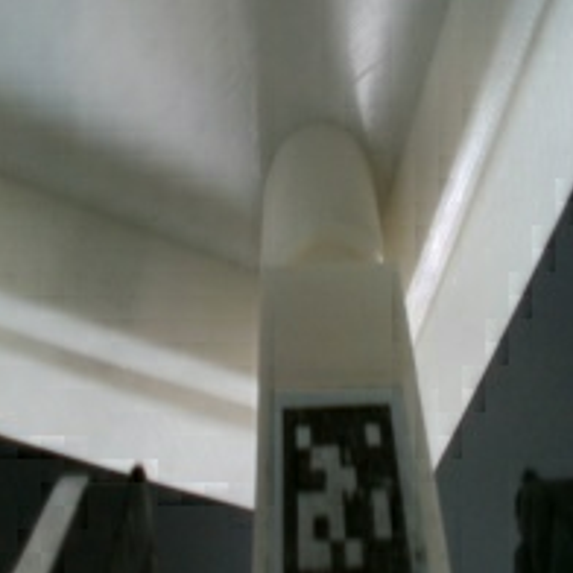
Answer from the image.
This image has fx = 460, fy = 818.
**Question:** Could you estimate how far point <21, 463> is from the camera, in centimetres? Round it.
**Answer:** Estimated at 18 centimetres.

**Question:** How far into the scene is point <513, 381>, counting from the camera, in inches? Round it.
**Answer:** It's 7 inches away.

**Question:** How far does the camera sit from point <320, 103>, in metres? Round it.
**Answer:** Looks like 0.12 metres.

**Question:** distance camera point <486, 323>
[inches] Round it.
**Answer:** The depth is 5 inches.

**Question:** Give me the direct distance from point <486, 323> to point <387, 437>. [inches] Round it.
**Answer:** Roughly 2 inches.

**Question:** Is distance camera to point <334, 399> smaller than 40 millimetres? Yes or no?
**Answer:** no

